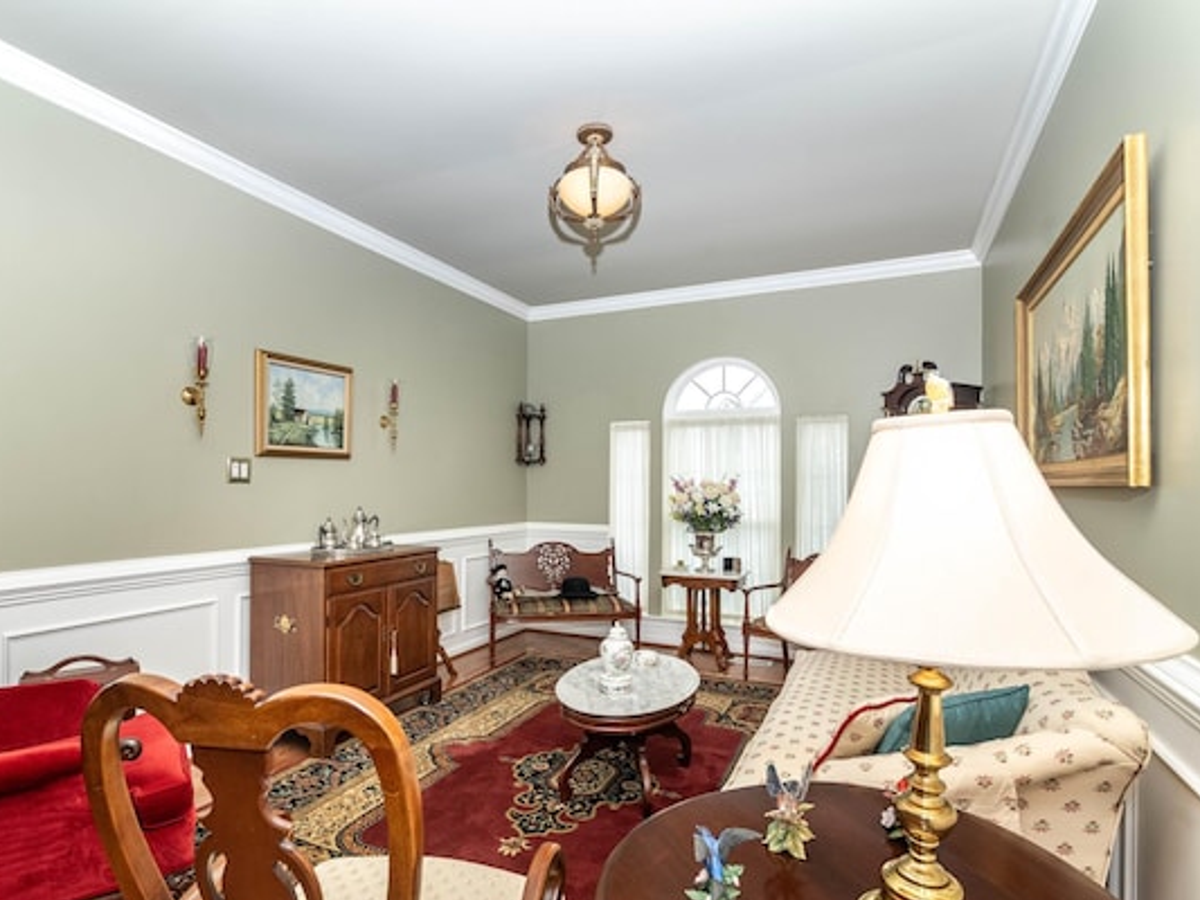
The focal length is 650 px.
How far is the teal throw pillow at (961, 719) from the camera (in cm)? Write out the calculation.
Edge pixels: (883, 729), (1027, 710)
Real size ≈ 36.0 cm
Size in pixels = √((1027 − 883)² + (729 − 710)²) = 145 px
Depth = focal length × real size / size in pixels = 650 × 36.0 / 145 = 161.4 cm
